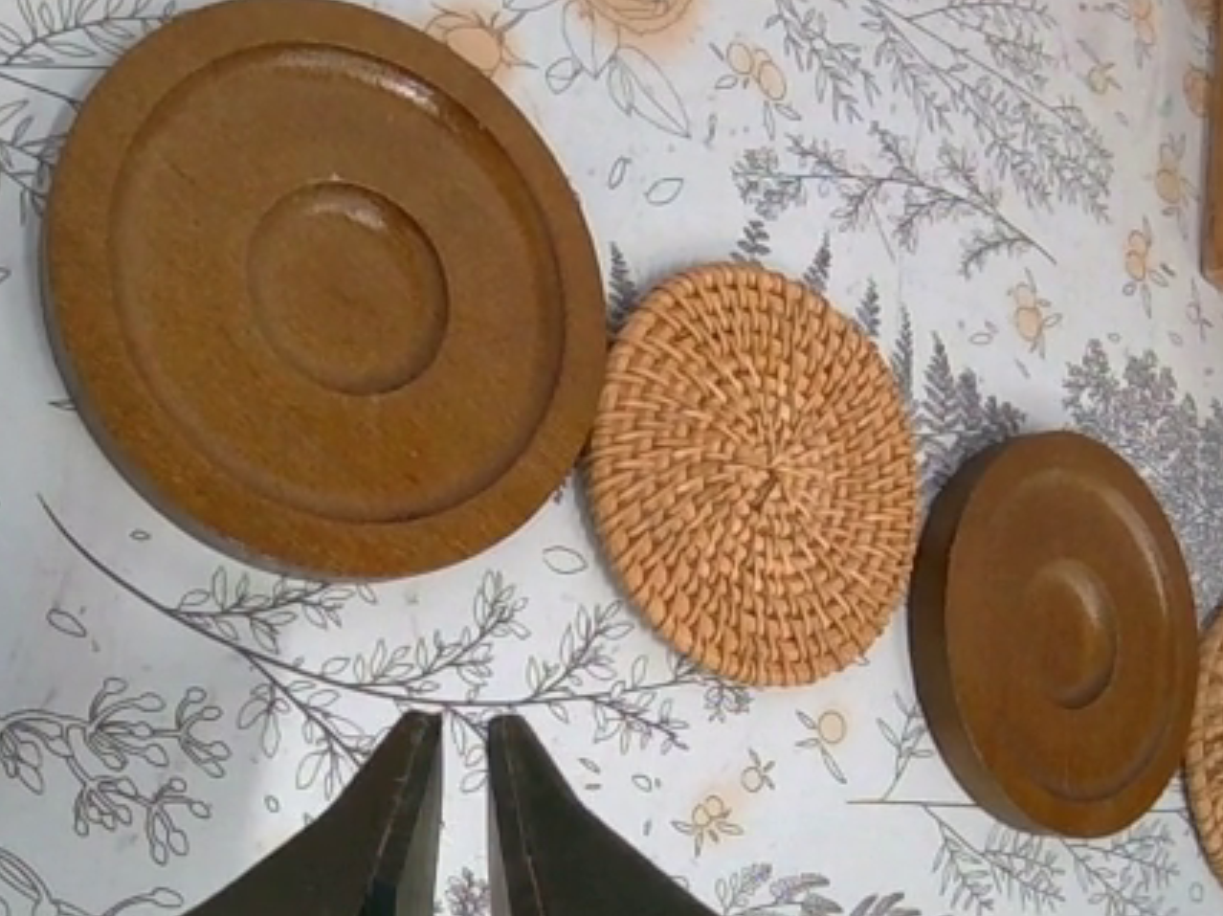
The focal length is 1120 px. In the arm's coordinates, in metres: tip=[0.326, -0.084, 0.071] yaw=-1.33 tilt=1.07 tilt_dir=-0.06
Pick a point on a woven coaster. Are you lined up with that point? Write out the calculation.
Woven coaster: at (750, 460)
Spot straight below the gripper: (298, 735)
Offset right in the image: about 0.102 m
Offset up in the image: about 0.062 m
Image right, in the arm's axes = (cos(yaw), sin(yaw)) = (cos(-1.33), sin(-1.33)) = (0.238, -0.971)
Image up, in the arm's axes = (-sin(yaw), cos(yaw)) = (0.971, 0.238)
Move = offset right * image right + offset up * image up = 0.102 * (0.238, -0.971) + 0.062 * (0.971, 0.238) = (0.084, -0.084) m
New position = tip + move = (0.326, -0.084) + (0.084, -0.084) = (0.410, -0.168) m
Length of the move = sqrt(0.084^2 + (-0.084)^2) = 0.119 m
Lined up (within 0.02 m)? 0.119 >= 0.02, so no
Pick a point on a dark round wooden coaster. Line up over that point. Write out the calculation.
Dark round wooden coaster: at (322, 279)
Spot straight below the gripper: (298, 735)
Offset right in the image: about -0.001 m
Offset up in the image: about 0.084 m
Image right, in the arm's axes = (cos(yaw), sin(yaw)) = (cos(-1.33), sin(-1.33)) = (0.238, -0.971)
Image up, in the arm's axes = (-sin(yaw), cos(yaw)) = (0.971, 0.238)
Move = offset right * image right + offset up * image up = -0.001 * (0.238, -0.971) + 0.084 * (0.971, 0.238) = (0.081, 0.021) m
New position = tip + move = (0.326, -0.084) + (0.081, 0.021) = (0.407, -0.063) m
Length of the move = sqrt(0.081^2 + 0.021^2) = 0.084 m
Already lined up (within 0.02 m)? 0.084 >= 0.02, so no
